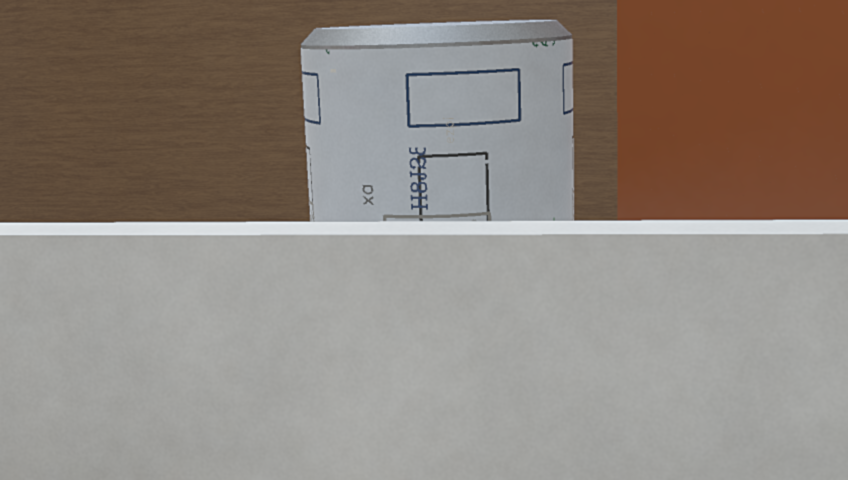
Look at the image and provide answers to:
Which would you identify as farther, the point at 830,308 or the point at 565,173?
the point at 565,173

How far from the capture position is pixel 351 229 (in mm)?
208

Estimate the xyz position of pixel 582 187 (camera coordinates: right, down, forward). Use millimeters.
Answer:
(433, -143, 3105)

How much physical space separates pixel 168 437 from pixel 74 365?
0.023 m

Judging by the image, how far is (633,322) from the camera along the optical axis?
0.198 meters

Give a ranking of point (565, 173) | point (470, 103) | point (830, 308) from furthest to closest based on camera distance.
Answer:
point (565, 173) > point (470, 103) > point (830, 308)

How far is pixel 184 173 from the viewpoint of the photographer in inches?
134.07

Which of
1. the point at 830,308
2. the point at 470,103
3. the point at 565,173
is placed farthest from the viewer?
the point at 565,173

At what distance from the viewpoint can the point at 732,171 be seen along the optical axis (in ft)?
4.227

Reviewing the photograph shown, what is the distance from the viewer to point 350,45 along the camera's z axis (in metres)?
0.283

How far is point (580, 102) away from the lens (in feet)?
10.041

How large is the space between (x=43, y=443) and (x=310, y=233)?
7.0 cm

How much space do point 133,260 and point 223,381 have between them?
2.8cm

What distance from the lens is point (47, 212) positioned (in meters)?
3.554

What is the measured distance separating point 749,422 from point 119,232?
4.71 inches

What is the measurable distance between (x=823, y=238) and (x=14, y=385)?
0.153 meters

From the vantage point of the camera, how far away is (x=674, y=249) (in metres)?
0.194

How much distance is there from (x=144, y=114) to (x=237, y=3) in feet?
1.480

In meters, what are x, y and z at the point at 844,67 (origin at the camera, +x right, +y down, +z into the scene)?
(0.387, -0.159, 1.046)

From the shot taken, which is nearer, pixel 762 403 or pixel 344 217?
pixel 762 403

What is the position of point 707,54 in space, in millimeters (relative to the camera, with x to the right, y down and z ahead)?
(332, -217, 1331)

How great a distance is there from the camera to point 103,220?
350.8 centimetres

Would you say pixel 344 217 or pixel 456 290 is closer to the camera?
pixel 456 290
